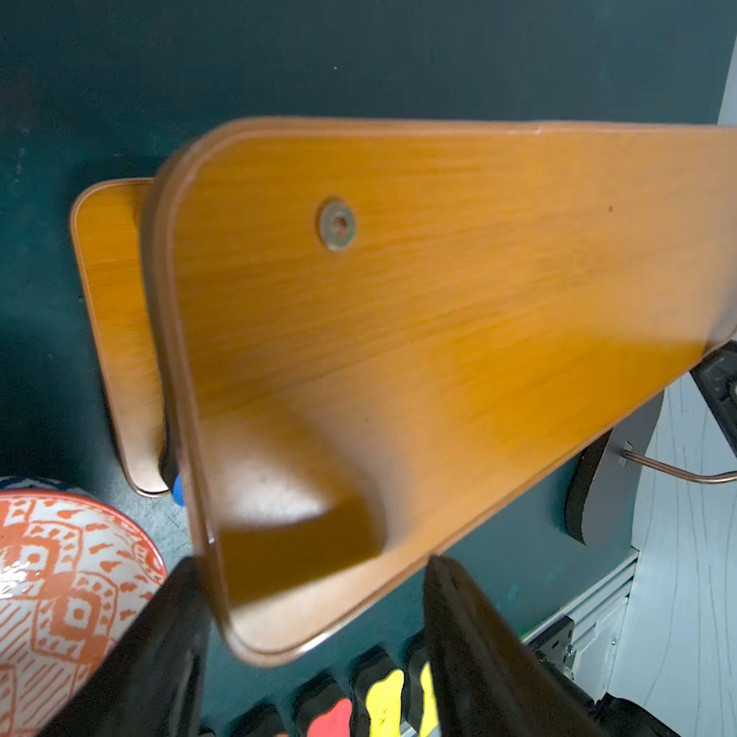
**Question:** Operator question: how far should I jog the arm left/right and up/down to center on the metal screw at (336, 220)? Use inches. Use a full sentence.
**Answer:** To face the metal screw at (336, 220) head-on, the hand should translate 0.1 inches right and 2.8 inches up.

